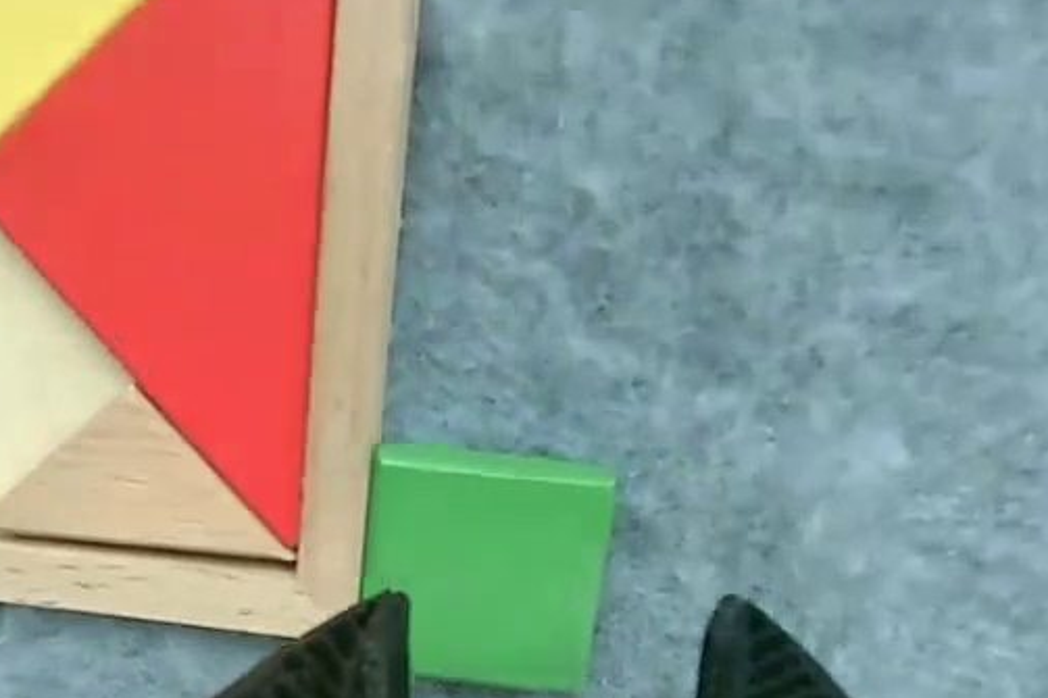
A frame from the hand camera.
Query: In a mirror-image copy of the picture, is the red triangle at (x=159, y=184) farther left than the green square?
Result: No.
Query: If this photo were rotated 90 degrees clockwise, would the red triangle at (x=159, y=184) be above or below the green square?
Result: Above.
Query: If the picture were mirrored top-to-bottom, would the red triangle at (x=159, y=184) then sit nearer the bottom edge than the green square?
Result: Yes.
